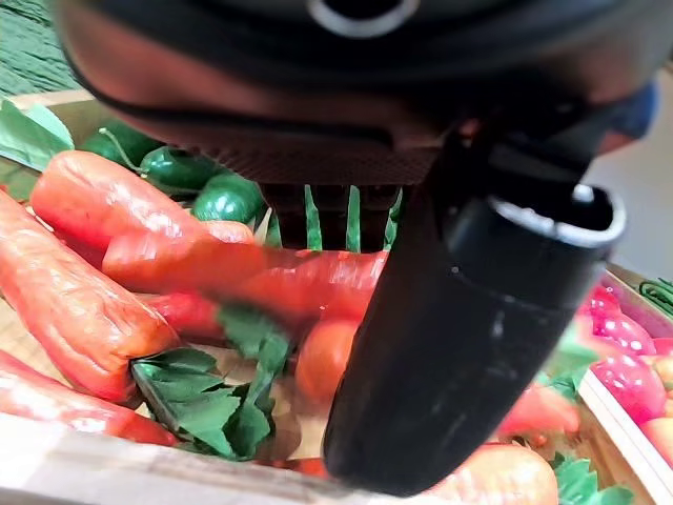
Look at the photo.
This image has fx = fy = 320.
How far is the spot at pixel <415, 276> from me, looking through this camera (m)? The scene depth at the spot at pixel <415, 276> is 0.060 m.
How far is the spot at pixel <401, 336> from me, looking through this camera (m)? The scene depth at the spot at pixel <401, 336> is 0.064 m.
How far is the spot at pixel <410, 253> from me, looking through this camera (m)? The scene depth at the spot at pixel <410, 253> is 0.060 m.
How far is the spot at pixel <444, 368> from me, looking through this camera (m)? The scene depth at the spot at pixel <444, 368> is 0.064 m.
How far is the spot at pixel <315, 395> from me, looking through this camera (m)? The scene depth at the spot at pixel <315, 395> is 0.139 m.
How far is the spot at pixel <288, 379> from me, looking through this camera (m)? The scene depth at the spot at pixel <288, 379> is 0.158 m.
